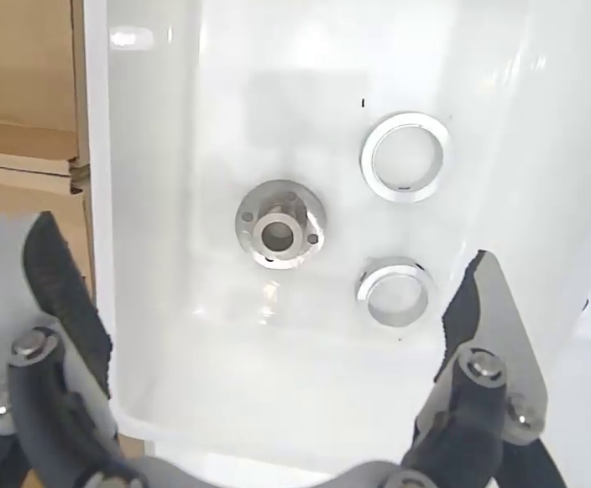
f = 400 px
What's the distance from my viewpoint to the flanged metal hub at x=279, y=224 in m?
approximately 0.23 metres
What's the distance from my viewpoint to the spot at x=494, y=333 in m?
approximately 0.10 metres
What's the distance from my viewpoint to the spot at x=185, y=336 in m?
approximately 0.29 metres
